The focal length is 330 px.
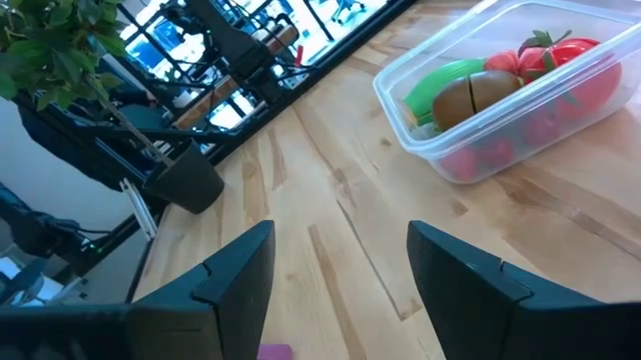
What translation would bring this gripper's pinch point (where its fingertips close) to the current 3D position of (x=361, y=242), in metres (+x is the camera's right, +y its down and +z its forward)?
(0.027, 0.039, 0.188)

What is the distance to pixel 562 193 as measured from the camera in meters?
0.215

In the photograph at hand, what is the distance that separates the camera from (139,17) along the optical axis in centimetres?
306.8

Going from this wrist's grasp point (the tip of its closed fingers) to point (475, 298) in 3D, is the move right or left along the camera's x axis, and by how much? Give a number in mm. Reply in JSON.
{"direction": "right", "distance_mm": 23}

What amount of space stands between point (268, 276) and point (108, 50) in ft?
1.657

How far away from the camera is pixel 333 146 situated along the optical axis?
1.494ft

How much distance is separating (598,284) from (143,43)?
3.439 meters

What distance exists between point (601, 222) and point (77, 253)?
937mm

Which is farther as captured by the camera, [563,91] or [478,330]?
[563,91]

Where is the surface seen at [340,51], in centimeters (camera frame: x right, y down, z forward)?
(4.3, -27.3, 69.1)

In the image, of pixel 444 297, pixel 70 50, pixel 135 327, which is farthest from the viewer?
pixel 70 50

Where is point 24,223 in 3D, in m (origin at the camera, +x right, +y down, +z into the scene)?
(-0.643, 0.095, 0.702)

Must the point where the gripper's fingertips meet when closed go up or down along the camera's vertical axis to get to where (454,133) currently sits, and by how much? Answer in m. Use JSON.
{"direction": "up", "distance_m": 0.049}

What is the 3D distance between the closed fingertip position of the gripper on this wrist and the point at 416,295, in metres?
0.146

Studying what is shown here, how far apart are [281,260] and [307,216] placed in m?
0.059

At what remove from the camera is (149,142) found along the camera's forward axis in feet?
1.835

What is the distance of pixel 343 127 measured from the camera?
480 mm

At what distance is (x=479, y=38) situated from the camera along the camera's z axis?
13.12 inches

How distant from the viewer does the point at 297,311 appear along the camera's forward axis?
28.5 centimetres

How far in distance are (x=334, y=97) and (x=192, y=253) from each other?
349 millimetres

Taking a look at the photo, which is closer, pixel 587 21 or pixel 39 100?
pixel 587 21

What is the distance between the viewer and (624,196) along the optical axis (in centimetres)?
19.1

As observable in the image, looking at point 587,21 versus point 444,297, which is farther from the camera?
point 587,21

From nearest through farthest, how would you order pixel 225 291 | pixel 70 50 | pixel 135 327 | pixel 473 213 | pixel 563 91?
pixel 135 327 → pixel 225 291 → pixel 563 91 → pixel 473 213 → pixel 70 50

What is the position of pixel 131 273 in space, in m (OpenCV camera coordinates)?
(-0.341, 0.170, 0.587)

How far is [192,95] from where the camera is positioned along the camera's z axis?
1.850m

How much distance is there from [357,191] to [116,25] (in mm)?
426
